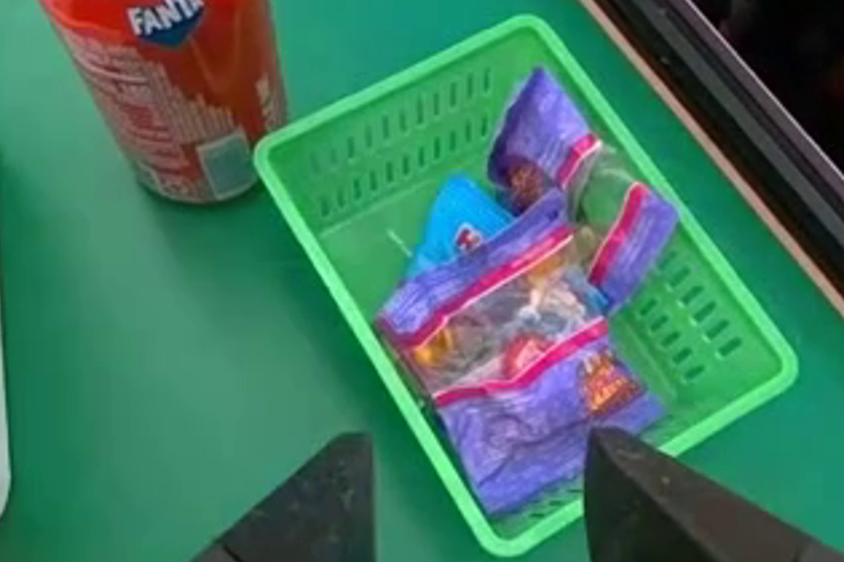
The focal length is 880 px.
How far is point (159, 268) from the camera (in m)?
0.329
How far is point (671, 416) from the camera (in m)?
0.301
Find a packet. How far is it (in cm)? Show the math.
Pixel: (550, 153)
Endpoints: (506, 116), (650, 267)
Span in the image = √((650 − 506)² + (267 − 116)²) = 209 px
True span ≈ 7.1 cm
Distance from the camera = focal length × true span ÷ span in the image = 880 × 7.1 ÷ 209 = 29.9 cm
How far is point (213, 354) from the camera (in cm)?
31.9
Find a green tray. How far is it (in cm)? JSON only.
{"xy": [355, 164], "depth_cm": 30.9}
